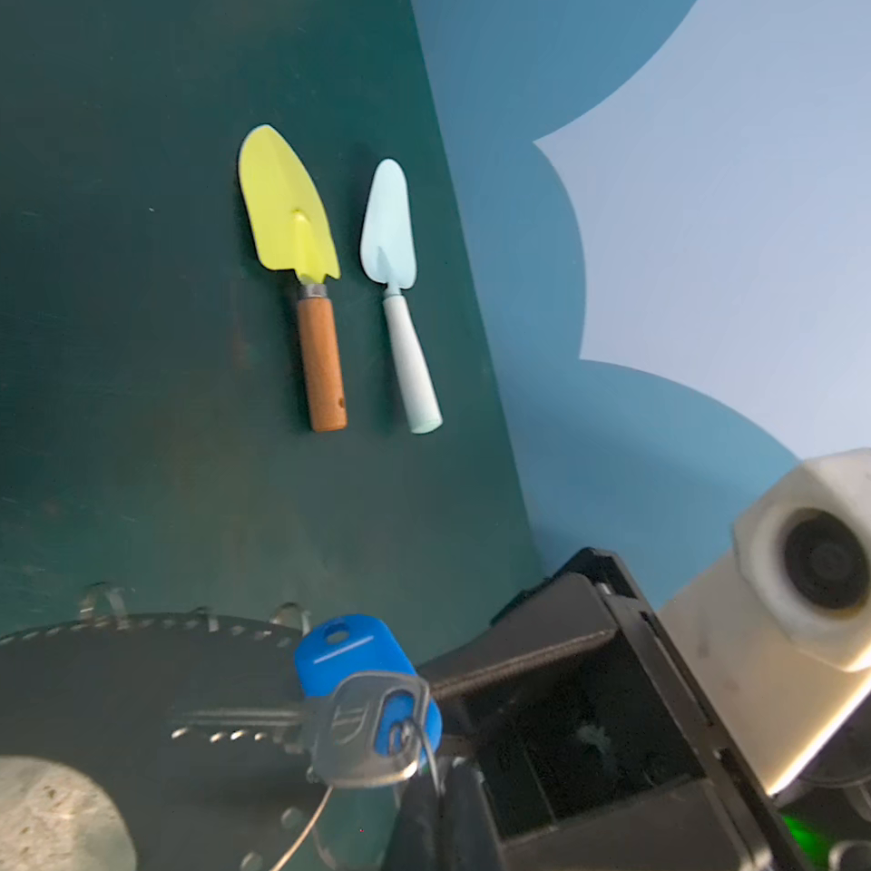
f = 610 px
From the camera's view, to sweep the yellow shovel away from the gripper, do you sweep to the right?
no
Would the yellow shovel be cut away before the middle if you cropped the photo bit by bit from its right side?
no
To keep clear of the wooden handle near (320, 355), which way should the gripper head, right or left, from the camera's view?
right
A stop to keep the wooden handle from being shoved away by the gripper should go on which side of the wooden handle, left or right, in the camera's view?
left
